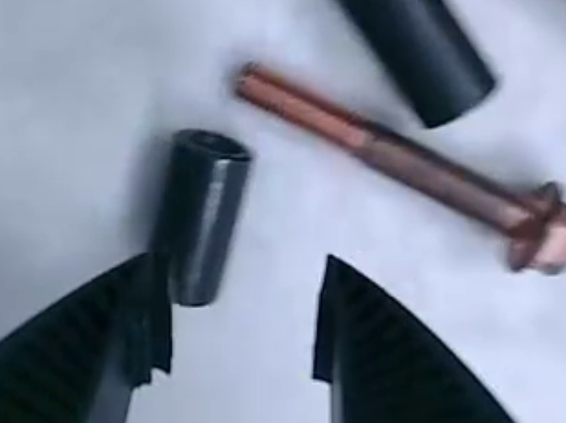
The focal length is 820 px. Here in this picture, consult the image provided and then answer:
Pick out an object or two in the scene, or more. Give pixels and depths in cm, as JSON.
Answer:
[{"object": "upright-looking black sleeve", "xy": [204, 213], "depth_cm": 16.4}]

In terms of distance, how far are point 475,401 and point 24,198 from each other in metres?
0.115

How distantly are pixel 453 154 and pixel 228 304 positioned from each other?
5.9cm

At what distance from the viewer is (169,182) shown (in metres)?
0.166

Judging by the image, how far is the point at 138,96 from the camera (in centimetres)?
17.3

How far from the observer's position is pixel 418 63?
0.504 ft

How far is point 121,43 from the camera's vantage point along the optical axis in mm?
170

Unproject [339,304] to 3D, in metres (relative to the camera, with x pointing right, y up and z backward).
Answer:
(0.009, -0.014, -0.127)

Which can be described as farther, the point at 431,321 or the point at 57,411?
the point at 431,321

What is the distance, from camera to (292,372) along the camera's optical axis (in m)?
0.192

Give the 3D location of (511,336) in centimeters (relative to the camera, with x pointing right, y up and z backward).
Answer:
(5.0, -2.7, -18.6)

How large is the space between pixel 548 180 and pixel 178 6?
0.084 metres

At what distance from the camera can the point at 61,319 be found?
117mm

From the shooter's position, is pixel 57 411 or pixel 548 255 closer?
pixel 57 411

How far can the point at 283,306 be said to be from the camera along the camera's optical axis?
187 millimetres

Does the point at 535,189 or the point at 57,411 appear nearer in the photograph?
the point at 57,411

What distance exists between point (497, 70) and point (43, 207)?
0.101 metres

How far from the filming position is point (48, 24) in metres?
0.169
